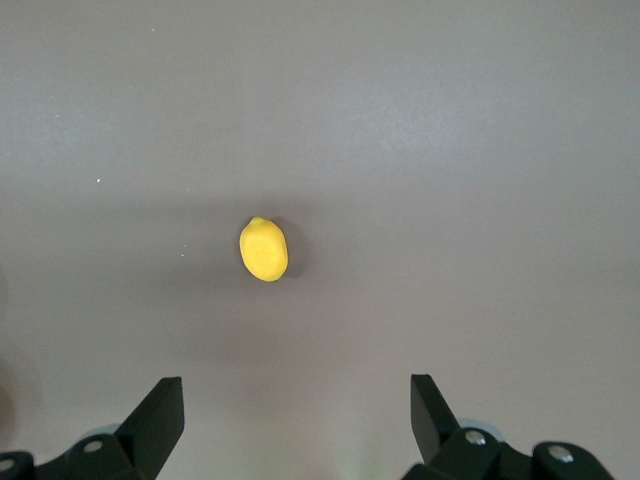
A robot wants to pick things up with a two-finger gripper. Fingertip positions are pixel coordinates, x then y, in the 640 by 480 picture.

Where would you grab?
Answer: [[236, 247], [295, 247]]

